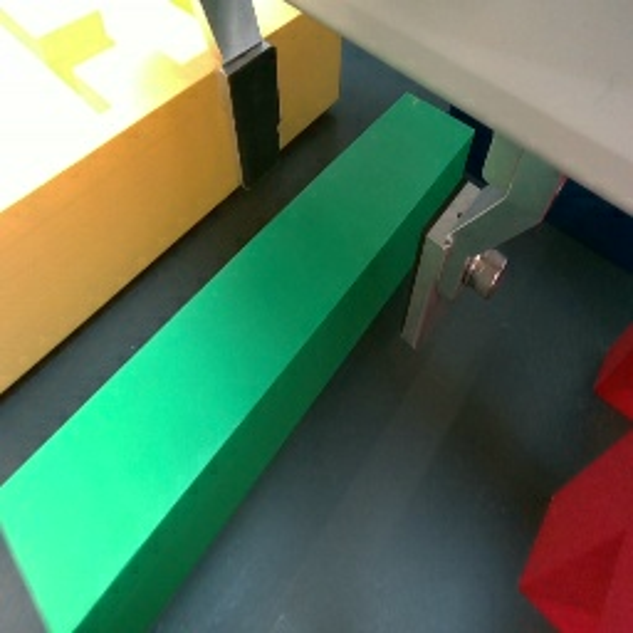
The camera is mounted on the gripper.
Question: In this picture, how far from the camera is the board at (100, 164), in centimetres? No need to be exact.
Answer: ~14 centimetres

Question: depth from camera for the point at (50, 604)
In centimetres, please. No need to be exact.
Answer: ~9 centimetres

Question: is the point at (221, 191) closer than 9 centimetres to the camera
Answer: No

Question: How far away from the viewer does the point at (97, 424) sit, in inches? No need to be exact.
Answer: ~4 inches

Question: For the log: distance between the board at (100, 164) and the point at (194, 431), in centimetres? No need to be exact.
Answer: ~9 centimetres

